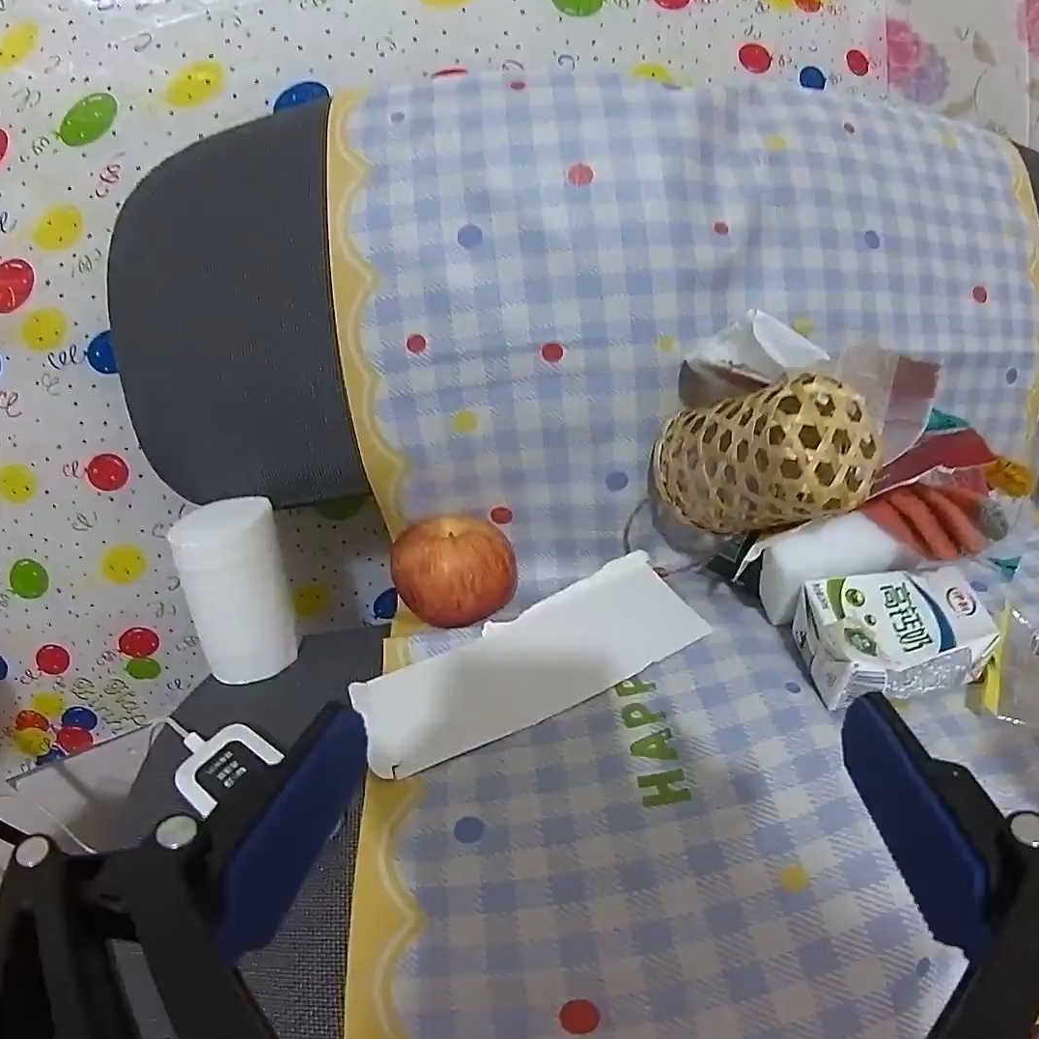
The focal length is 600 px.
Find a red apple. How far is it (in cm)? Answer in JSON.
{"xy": [451, 565], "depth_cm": 35.6}
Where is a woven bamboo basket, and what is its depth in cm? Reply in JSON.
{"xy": [789, 452], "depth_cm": 26.4}
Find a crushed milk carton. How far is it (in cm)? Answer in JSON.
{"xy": [907, 634], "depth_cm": 29.5}
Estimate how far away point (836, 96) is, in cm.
34.5
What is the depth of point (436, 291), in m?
0.326
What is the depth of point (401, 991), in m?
0.183
